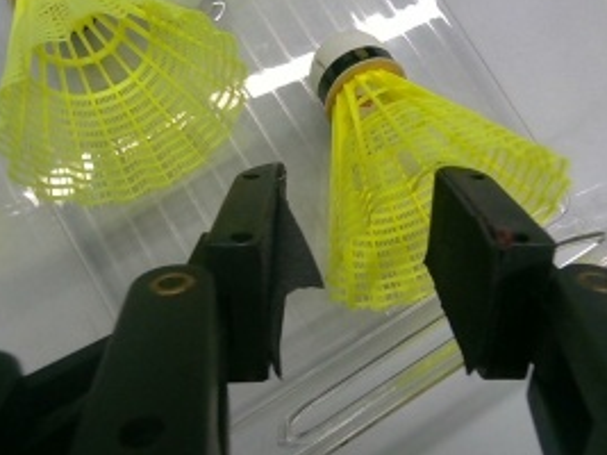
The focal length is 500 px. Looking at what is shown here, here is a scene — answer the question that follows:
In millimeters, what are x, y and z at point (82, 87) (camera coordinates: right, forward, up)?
(-69, 160, 44)

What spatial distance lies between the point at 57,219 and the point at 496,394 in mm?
154

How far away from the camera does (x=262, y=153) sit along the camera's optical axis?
0.553ft

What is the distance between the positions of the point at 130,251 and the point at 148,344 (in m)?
0.104

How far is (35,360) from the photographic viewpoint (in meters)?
0.155

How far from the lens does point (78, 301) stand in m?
0.158

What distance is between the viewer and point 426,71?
0.577 ft

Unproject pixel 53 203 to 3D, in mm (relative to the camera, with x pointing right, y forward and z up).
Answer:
(-80, 163, 8)

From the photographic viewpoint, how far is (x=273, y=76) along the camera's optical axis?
0.173m

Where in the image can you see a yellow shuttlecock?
(410,192)

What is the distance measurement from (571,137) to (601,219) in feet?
0.104

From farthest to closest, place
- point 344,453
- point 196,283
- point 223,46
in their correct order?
point 344,453 → point 223,46 → point 196,283

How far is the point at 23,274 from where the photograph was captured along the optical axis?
0.522ft

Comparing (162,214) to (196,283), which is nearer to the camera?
(196,283)

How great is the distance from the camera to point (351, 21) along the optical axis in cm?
17.8

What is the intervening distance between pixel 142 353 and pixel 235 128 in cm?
11.7

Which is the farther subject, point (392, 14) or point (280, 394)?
point (392, 14)

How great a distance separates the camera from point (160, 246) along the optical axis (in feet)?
0.532
